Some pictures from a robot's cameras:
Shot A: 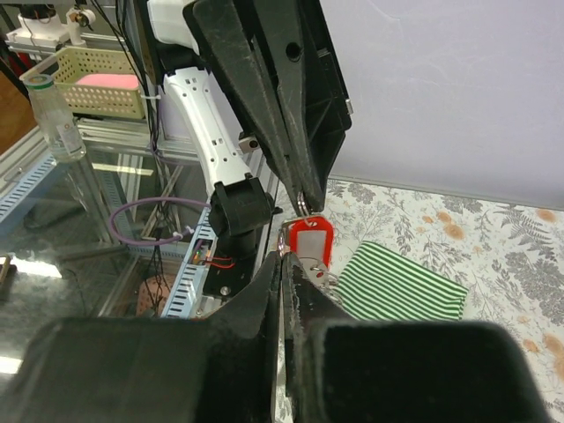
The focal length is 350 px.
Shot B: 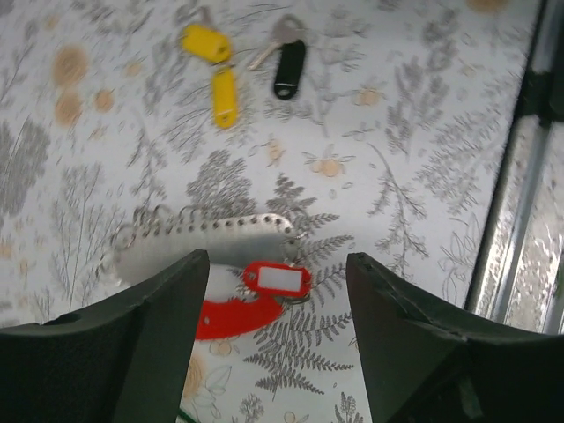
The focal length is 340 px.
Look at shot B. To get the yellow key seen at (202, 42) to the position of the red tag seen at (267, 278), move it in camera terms 5 centimetres right, 18 centimetres down and 3 centimetres back.
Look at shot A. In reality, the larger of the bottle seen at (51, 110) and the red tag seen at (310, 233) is the bottle.
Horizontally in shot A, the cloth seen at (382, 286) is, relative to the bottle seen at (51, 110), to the right.
